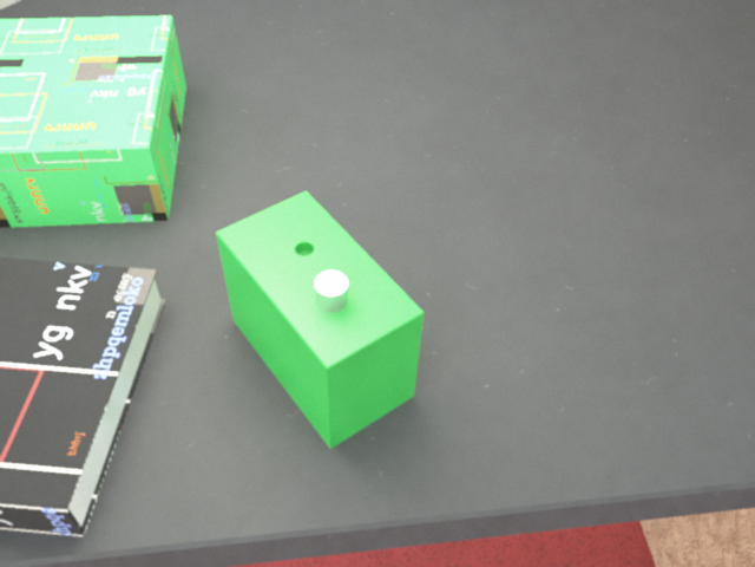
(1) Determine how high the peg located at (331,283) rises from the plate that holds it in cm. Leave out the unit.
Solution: 1.1
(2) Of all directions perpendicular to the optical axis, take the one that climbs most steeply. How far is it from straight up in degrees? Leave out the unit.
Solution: 50
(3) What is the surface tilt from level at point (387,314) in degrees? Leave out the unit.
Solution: 0
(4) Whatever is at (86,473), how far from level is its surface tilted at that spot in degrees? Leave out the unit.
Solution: 85
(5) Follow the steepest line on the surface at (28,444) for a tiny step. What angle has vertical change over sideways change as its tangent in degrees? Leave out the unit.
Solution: 0
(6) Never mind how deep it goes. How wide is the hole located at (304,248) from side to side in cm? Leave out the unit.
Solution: 0.9
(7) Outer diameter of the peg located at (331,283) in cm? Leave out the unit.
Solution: 1.4
